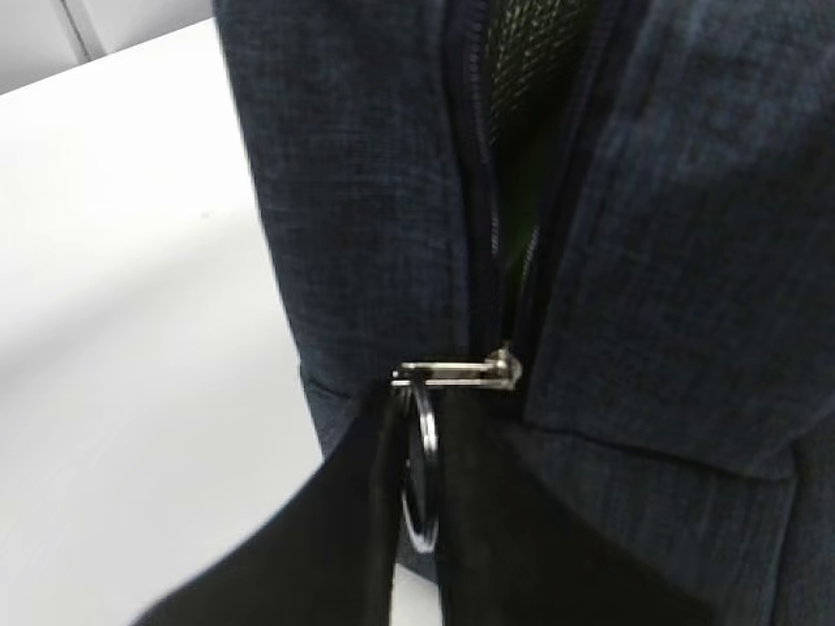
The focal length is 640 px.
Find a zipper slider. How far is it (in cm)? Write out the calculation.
Pixel: (497, 372)
Opposite edges: (397, 367), (521, 367)
Apparent span = 521 - 397 = 124 px
Real span ≈ 2.3 cm
Depth = focal length × real span / apparent span = 640 × 2.3 / 124 = 11.9 cm
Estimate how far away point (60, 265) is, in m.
0.355
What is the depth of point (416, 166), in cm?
9.5
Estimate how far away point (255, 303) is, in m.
0.303
